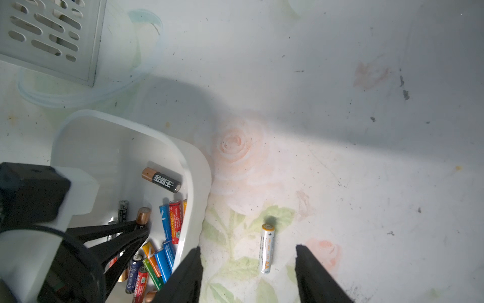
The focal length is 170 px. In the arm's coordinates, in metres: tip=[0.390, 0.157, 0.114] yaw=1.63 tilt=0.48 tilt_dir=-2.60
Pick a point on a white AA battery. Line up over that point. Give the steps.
White AA battery: at (268, 228)
Spot straight below the gripper: (265, 199)
Error right in the picture ≈ 0.004 m
Error up in the picture ≈ -0.027 m
Picture right, in the arm's axes = (cos(yaw), sin(yaw)) = (cos(1.63), sin(1.63)) = (-0.059, 0.998)
Picture up, in the arm's axes = (-sin(yaw), cos(yaw)) = (-0.998, -0.059)
Move = error right × picture right + error up × picture up = 0.004 × (-0.059, 0.998) + (-0.027) × (-0.998, -0.059) = (0.027, 0.006) m
Target = tip + move = (0.390, 0.157) + (0.027, 0.006) = (0.417, 0.163) m
Distance to move = √(0.027² + 0.006²) = 0.028 m
Already lined up (within 0.02 m)? 0.028 ≥ 0.02, so no
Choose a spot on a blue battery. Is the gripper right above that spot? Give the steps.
Blue battery: at (163, 207)
Spot straight below the gripper: (265, 199)
Error right in the picture ≈ -0.127 m
Error up in the picture ≈ -0.017 m
Picture right, in the arm's axes = (cos(yaw), sin(yaw)) = (cos(1.63), sin(1.63)) = (-0.059, 0.998)
Picture up, in the arm's axes = (-sin(yaw), cos(yaw)) = (-0.998, -0.059)
Move = error right × picture right + error up × picture up = -0.127 × (-0.059, 0.998) + (-0.017) × (-0.998, -0.059) = (0.024, -0.126) m
Target = tip + move = (0.390, 0.157) + (0.024, -0.126) = (0.414, 0.031) m
Distance to move = √(0.024² + (-0.126)²) = 0.128 m
Lined up (within 0.02 m)? 0.128 ≥ 0.02, so no
